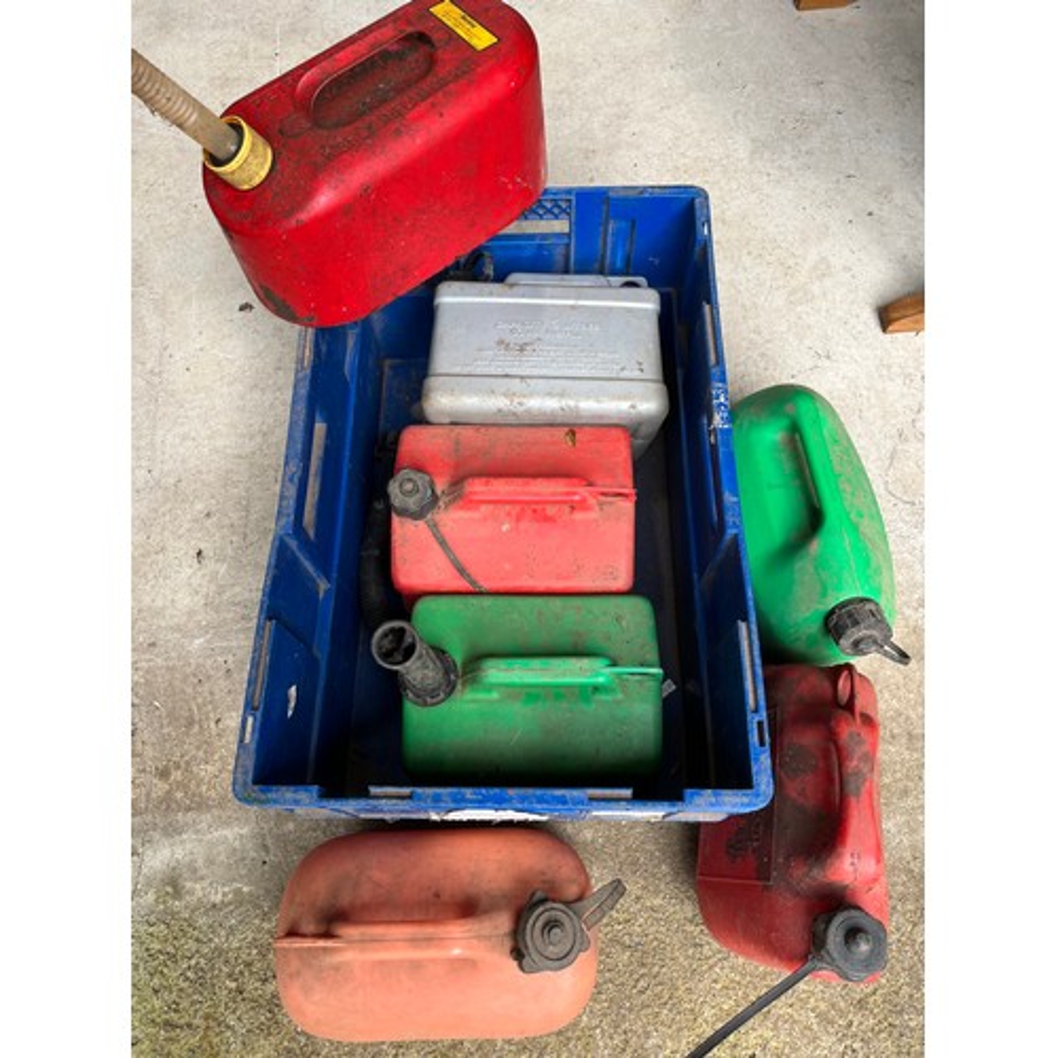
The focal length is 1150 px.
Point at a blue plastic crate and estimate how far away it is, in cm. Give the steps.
Pixel: (678, 549)
Edges: (348, 815), (703, 193)
Apparent span = √((703 − 348)² + (815 − 193)²) = 716 px
Actual span ≈ 66.0 cm
Distance = focal length × actual span / apparent span = 1150 × 66.0 / 716 = 106.0 cm
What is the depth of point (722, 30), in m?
1.454
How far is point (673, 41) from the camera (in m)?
1.446
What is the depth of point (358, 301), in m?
0.956
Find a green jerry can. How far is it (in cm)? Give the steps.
Pixel: (527, 688)
Edges: (375, 659), (661, 697)
Apparent span = √((661 − 375)² + (697 − 659)²) = 289 px
Actual span ≈ 23.4 cm
Distance = focal length × actual span / apparent span = 1150 × 23.4 / 289 = 93.1 cm
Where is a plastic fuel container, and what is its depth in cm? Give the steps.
Pixel: (441, 934)
Edges: (276, 946), (614, 904)
Apparent span = √((614 − 276)² + (946 − 904)²) = 341 px
Actual span ≈ 26.8 cm
Distance = focal length × actual span / apparent span = 1150 × 26.8 / 341 = 90.4 cm
